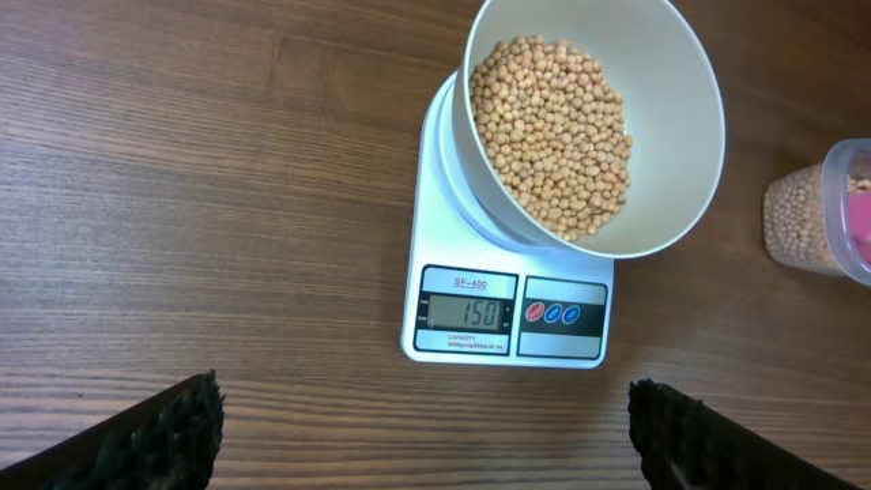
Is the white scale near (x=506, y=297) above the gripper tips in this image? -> yes
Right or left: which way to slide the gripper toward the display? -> right
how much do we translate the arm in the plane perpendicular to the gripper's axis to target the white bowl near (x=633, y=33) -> right by 12.4 cm, then up by 7.1 cm
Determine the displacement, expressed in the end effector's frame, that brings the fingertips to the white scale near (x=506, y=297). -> right by 4.6 cm, then down by 8.9 cm, then forward by 18.0 cm
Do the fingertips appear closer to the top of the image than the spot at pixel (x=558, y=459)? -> yes
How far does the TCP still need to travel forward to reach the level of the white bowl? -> 23.7 cm
